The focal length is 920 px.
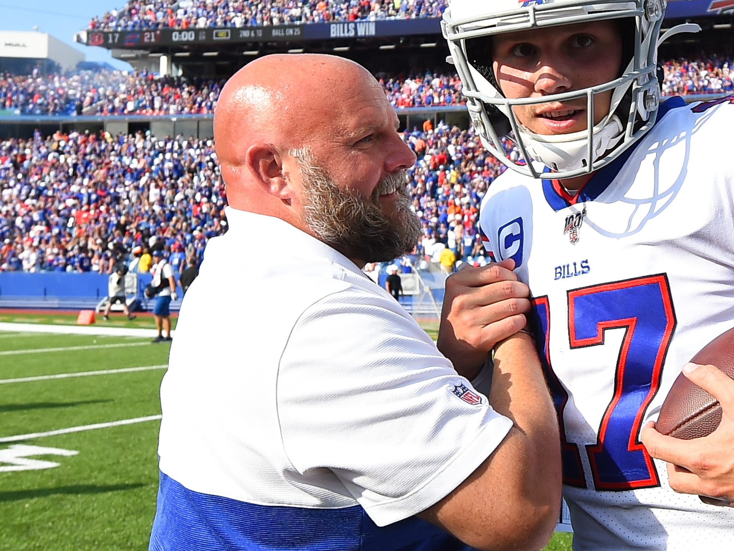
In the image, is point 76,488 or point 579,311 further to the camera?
point 76,488

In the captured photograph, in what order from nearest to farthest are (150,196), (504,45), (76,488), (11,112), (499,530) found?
(499,530) < (504,45) < (76,488) < (150,196) < (11,112)

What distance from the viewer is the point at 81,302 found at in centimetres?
2444

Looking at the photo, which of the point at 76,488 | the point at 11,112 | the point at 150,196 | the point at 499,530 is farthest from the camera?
the point at 11,112

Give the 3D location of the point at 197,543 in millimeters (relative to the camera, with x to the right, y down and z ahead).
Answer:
(-296, 472, 1662)

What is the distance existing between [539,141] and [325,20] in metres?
32.3

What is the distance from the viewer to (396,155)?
1.89 m

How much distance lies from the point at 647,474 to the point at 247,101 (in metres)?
1.05

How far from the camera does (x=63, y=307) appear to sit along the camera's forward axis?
2462 cm

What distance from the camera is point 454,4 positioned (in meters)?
1.84

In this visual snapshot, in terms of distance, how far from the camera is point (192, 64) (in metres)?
36.7

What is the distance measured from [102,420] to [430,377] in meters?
7.61

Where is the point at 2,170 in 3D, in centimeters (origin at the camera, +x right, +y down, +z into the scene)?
(-1235, -358, 3287)

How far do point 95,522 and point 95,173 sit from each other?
2772 cm

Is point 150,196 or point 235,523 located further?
point 150,196

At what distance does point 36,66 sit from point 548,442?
48.7 metres

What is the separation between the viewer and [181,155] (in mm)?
31066

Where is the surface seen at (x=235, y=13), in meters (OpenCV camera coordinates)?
(-4.92, -9.89, 35.45)

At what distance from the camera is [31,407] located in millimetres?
9288

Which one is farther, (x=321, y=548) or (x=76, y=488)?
(x=76, y=488)

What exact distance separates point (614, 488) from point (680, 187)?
542 mm

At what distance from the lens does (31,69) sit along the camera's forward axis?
46202 millimetres

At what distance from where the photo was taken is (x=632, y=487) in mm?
1561
